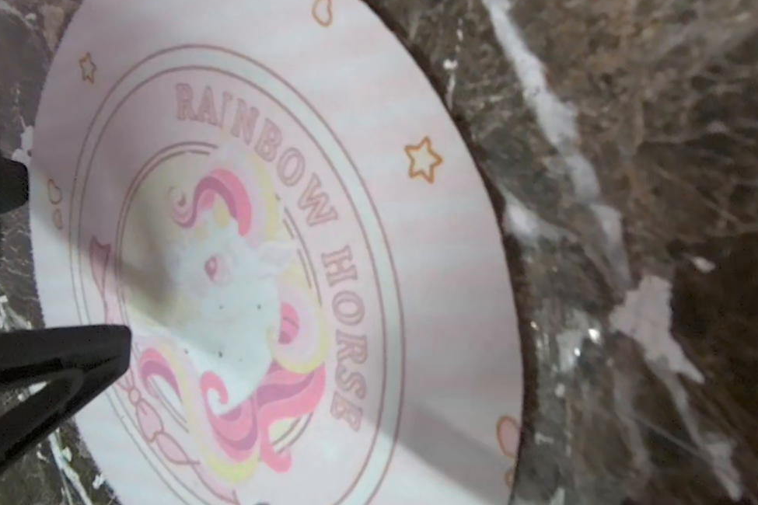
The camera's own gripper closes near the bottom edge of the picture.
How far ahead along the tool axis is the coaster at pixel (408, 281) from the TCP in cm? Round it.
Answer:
3 centimeters
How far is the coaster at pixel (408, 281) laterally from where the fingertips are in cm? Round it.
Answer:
Left: 1 centimeter
